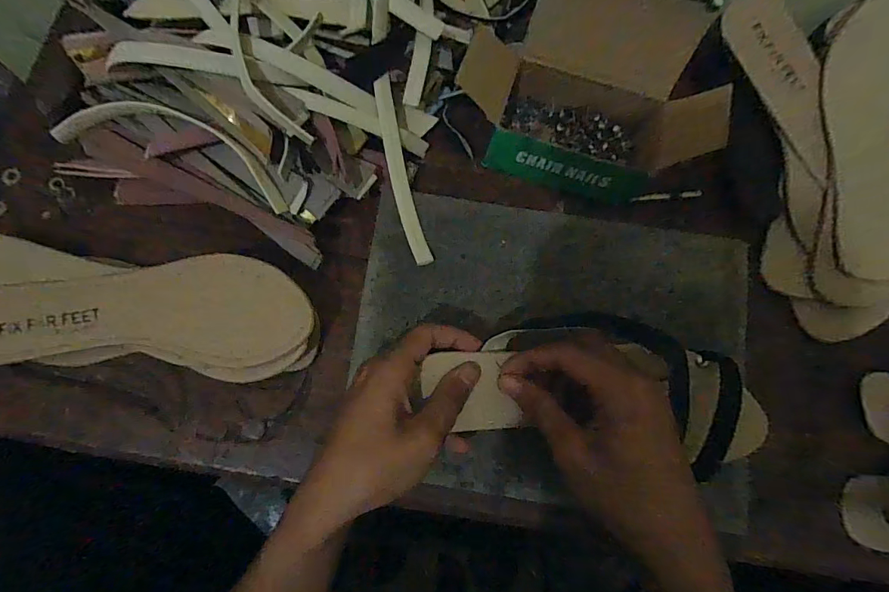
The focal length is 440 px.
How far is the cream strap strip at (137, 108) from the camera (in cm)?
31.0
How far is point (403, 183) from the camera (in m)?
0.33
